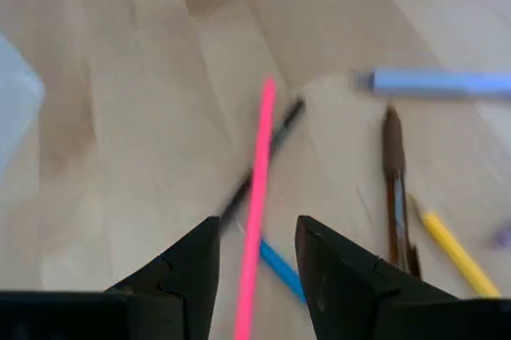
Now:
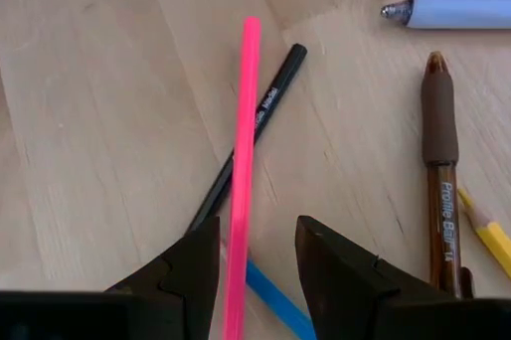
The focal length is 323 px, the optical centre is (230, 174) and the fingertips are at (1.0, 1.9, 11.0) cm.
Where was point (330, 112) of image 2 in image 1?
[321, 144]
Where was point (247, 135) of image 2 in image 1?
[262, 157]
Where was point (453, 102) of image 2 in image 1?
[402, 137]
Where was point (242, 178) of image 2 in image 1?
[258, 188]
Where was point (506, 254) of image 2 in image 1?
[439, 232]
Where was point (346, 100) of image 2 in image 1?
[332, 136]
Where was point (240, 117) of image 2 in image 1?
[257, 144]
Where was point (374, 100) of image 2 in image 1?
[351, 137]
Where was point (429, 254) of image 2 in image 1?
[389, 236]
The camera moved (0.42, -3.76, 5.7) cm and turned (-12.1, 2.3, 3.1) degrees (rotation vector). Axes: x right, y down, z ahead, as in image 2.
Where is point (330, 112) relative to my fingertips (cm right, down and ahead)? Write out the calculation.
Same point in image 1: (321, 144)
Lens distortion: small
Without the rotation = (321, 144) rotated by (12.1, -2.3, -3.1) degrees = (307, 69)
Parallax in y = 69 − 112 = -43 px
Pixels from centre = 69 − 174 = -105 px
Depth = (focal length × move down − pixels from centre × move ahead) / parallax = (323 × (-3.76) − (-105) × 5.7) / (-43) = (-1214.48 − (-598.5)) / (-43) = -615.98 / (-43) = 14.3 cm
Right of the camera = (x − centre x) × depth / focal length = (330 − 230) × 14.3 / 323 = 4.4 cm
Down from the camera = (y − centre y) × depth / focal length = (112 − 174) × 14.3 / 323 = -2.7 cm
From the fingertips = (right, down, depth) − fingertips = (4.4, -2.7, 14.3) − (1.0, 1.9, 11.0) = (3.4, -4.6, 3.3) cm
If I closed now, would that point be between the fingertips? no
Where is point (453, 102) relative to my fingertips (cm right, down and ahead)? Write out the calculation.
Same point in image 1: (402, 137)
Lens distortion: small
Without the rotation = (402, 137) rotated by (12.1, -2.3, -3.1) degrees = (390, 57)
Parallax in x = 390 − 453 = -63 px
Pixels from centre = 390 − 230 = 160 px
Depth = (focal length × move right − pixels from centre × move ahead) / parallax = (323 × 0.42 − 160 × 5.7) / (-63) = (135.66 − 912) / (-63) = -776.34 / (-63) = 12.3 cm
Right of the camera = (x − centre x) × depth / focal length = (453 − 230) × 12.3 / 323 = 8.5 cm
Down from the camera = (y − centre y) × depth / focal length = (102 − 174) × 12.3 / 323 = -2.7 cm
From the fingertips = (right, down, depth) − fingertips = (8.5, -2.7, 12.3) − (1.0, 1.9, 11.0) = (7.5, -4.6, 1.3) cm
If I closed now, would that point be between the fingertips? no
